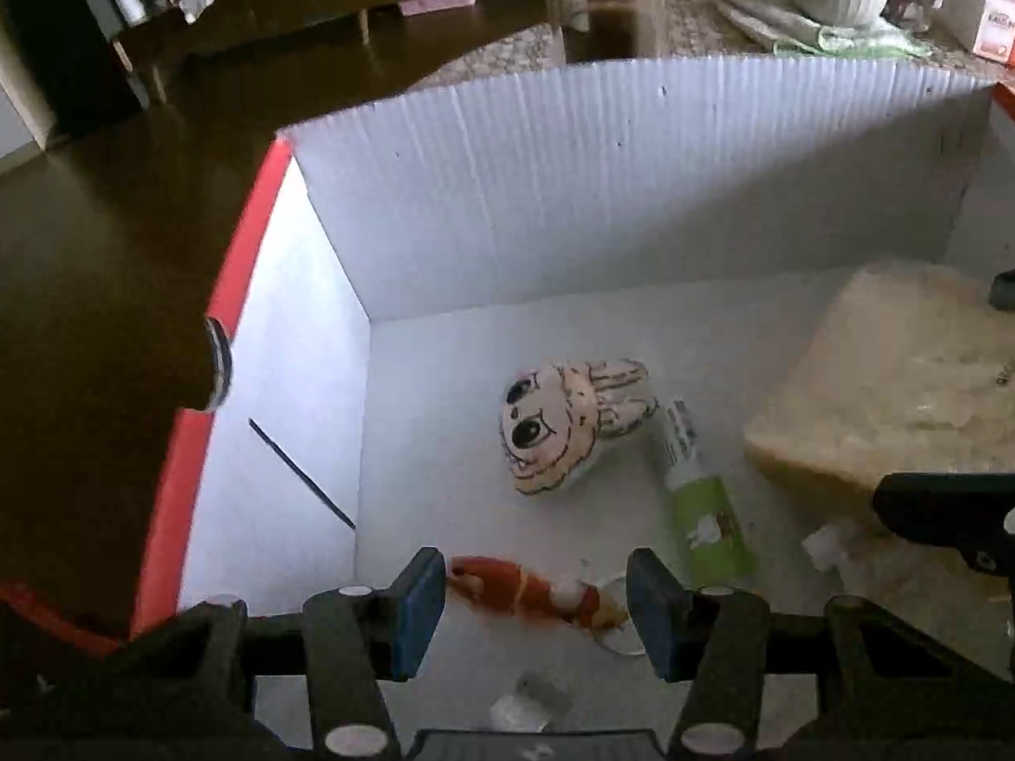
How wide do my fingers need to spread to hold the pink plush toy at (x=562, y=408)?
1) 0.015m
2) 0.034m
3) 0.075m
2)

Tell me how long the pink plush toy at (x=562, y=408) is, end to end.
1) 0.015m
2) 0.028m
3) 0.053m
3)

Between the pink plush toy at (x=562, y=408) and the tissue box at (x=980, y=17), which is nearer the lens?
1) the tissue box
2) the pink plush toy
2)

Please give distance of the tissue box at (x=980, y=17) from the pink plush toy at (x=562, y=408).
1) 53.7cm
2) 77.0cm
1)

